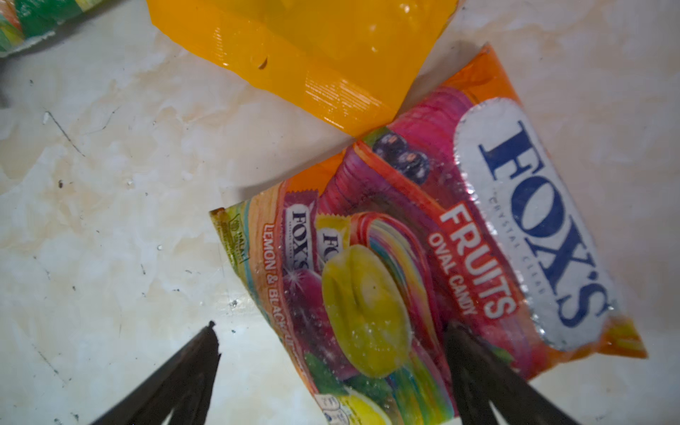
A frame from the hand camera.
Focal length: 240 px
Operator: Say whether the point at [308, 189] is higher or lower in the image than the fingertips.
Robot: In the image, the point at [308, 189] appears higher than the fingertips.
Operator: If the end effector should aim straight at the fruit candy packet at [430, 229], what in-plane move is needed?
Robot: Adjust 3.9 cm right and 3.8 cm up.
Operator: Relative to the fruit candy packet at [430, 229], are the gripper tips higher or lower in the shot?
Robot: The gripper tips are lower in the shot.
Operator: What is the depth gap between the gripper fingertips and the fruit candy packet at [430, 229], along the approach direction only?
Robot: Looks like 1.4 cm.
